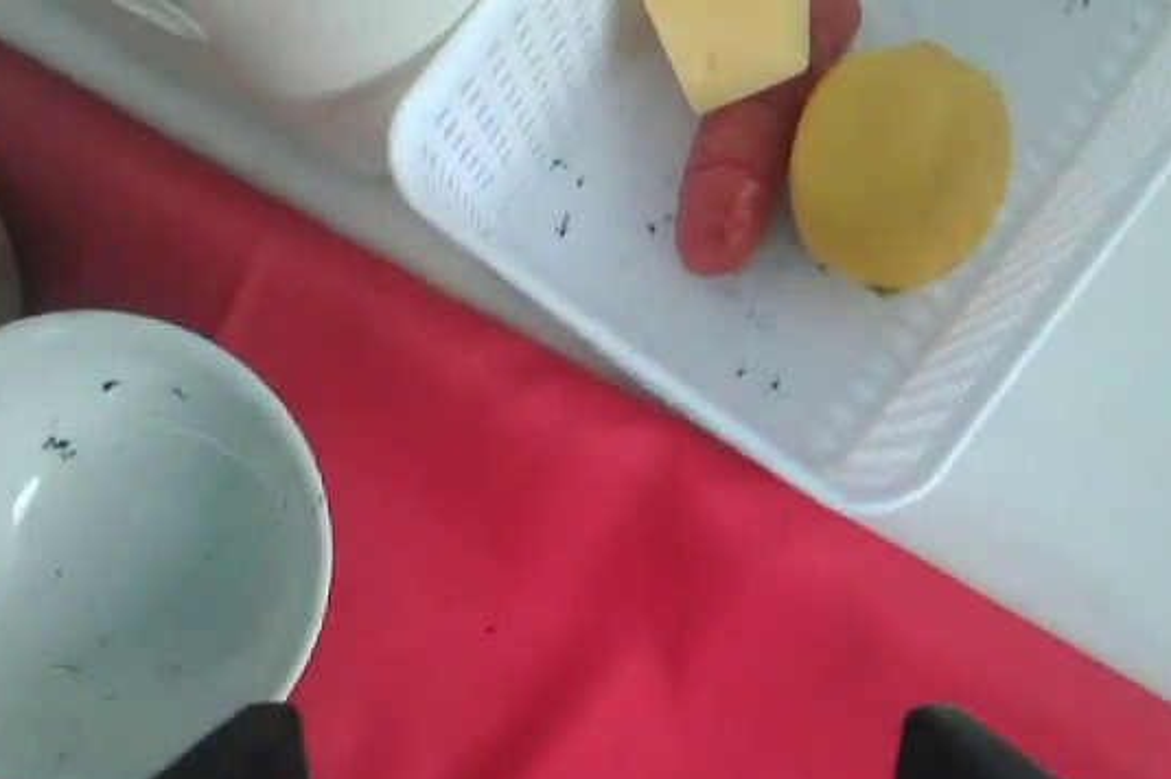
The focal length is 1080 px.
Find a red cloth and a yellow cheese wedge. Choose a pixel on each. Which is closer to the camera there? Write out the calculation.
Red cloth: pixel (613, 679), depth ≈ 31.5 cm
Yellow cheese wedge: pixel (729, 49), depth ≈ 28.5 cm
Compare the depths: 28.5 < 31.5
Closer to the camera: yellow cheese wedge
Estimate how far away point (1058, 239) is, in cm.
27.1
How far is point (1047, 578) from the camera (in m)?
0.315
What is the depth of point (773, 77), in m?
0.289
